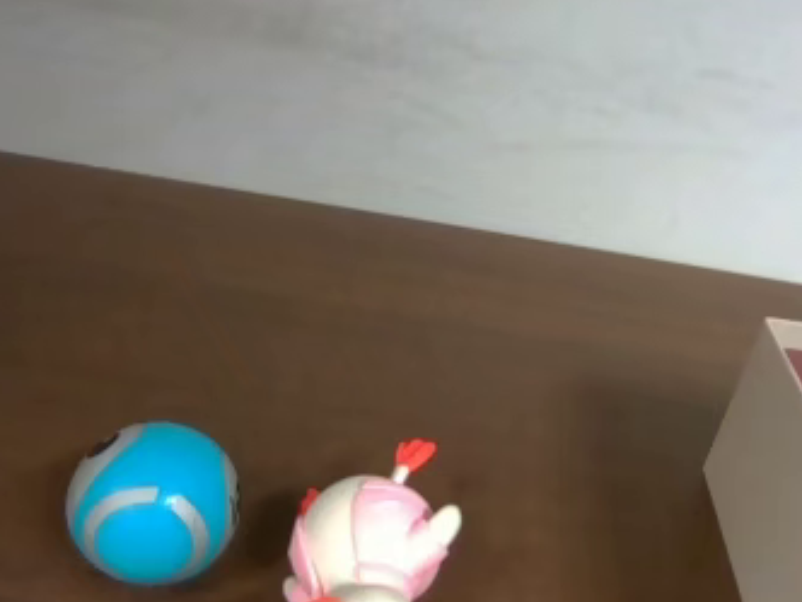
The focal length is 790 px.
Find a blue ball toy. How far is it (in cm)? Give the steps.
Pixel: (155, 482)
Edges: (66, 504), (235, 504)
Size in pixels = 235 - 66 = 169 px
Real size ≈ 5.6 cm
Depth = focal length × real size / size in pixels = 790 × 5.6 / 169 = 26.2 cm
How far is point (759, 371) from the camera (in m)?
0.352
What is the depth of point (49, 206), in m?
0.541
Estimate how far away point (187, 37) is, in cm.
56.0
